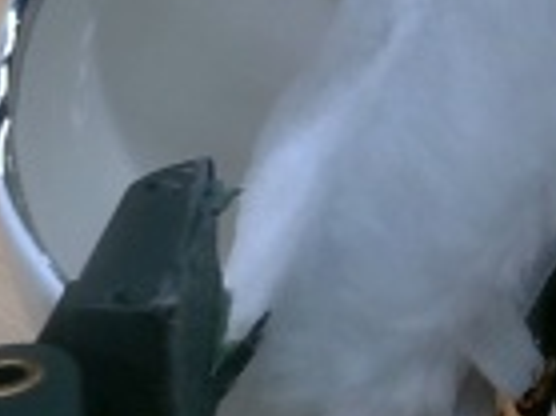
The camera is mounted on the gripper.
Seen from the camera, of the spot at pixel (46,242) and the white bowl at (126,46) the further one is the white bowl at (126,46).
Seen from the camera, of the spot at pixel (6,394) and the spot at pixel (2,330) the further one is the spot at pixel (2,330).
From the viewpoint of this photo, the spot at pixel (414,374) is 3.2 inches away.
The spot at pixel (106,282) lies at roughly 3.1 inches from the camera.
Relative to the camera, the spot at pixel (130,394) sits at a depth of 2.9 inches.
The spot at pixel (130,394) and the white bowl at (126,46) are 3.6 inches apart.
